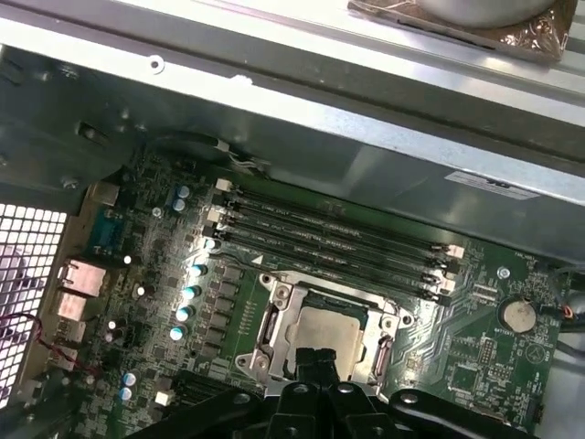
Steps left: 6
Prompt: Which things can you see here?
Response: A green motherboard, a processor in its socket, memory slots, a round coin battery, some wires, a metal case and a black gripper.

Prompt: In three-dimensional space, how far apart are point <261, 412> and the green board @ <146, 274> in centimetres? Answer in a sentence.
Response: The distance from point <261, 412> to the green board @ <146, 274> is 15.7 cm.

Prompt: How far off is point <203, 211> from whoever took this picture in centimetres? Answer in a sentence.
Response: The camera sees point <203, 211> at a depth of 23.9 cm.

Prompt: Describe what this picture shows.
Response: A black gripper reaches over a green circuit board inside an open metal computer case.

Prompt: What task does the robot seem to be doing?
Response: It seems to be working on the inside of an open computer, with the gripper over the processor socket.

Prompt: Tell me the distance from the camera to point <192, 256>. Measure in centimetres. Answer in a sentence.
Response: Seen from the camera, point <192, 256> lies at a depth of 23.8 cm.

Prompt: What depth would a depth sensor at the camera report for the green board @ <146, 274> in centimetres? Answer in a sentence.
Response: Measured from the camera, the green board @ <146, 274> is 23.8 cm away.

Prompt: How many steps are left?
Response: 6 steps

